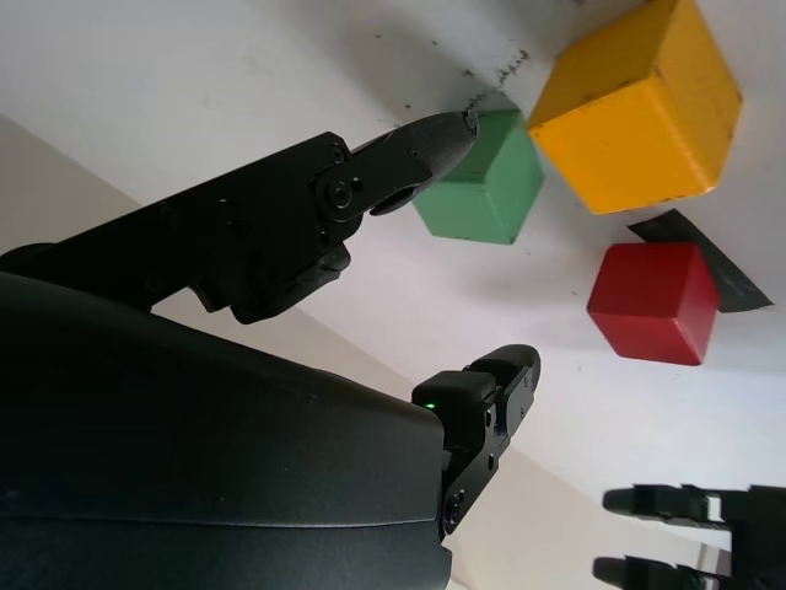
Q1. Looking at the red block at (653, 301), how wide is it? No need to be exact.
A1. 3 in

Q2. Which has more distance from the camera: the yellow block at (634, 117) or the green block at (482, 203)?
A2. The green block

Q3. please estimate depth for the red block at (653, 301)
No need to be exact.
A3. 9 in

